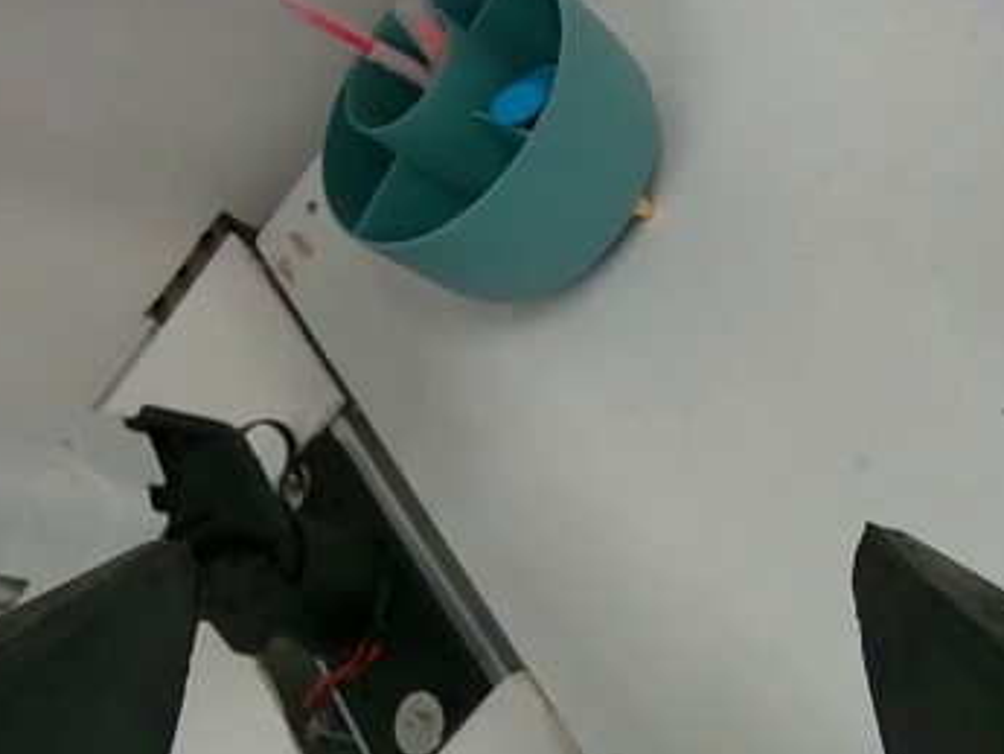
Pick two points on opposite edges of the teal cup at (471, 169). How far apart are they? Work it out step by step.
True size ≈ 13.6 cm
Opposite edges: (395, 261), (597, 20)
Apparent size = √((597 - 395)² + (261 - 20)²) = 314 px
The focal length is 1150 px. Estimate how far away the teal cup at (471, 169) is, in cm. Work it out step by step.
Distance = focal length × true size / apparent size = 1150 × 13.6 / 314 = 49.8 cm
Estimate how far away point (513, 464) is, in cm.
55.0
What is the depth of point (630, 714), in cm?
46.9
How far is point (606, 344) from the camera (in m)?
0.537
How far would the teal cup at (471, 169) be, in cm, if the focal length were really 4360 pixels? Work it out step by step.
Distance = focal length × true size / apparent size = 4360 × 13.6 / 314 = 188.8 cm
